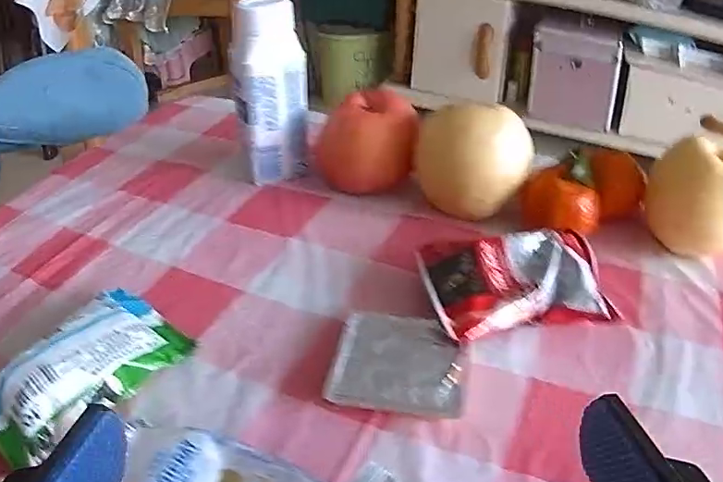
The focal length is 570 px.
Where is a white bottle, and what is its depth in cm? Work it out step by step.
Pixel: (269, 67)
Edges: (234, 90), (307, 90)
Apparent size = 307 - 234 = 73 px
Physical size ≈ 5.2 cm
Depth = focal length × physical size / apparent size = 570 × 5.2 / 73 = 40.6 cm
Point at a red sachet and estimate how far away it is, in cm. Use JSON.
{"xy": [490, 283], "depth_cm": 29.4}
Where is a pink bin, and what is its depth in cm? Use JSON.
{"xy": [578, 62], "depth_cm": 121.8}
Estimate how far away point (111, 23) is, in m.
1.464
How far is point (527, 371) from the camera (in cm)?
27.2
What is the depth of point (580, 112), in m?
1.284
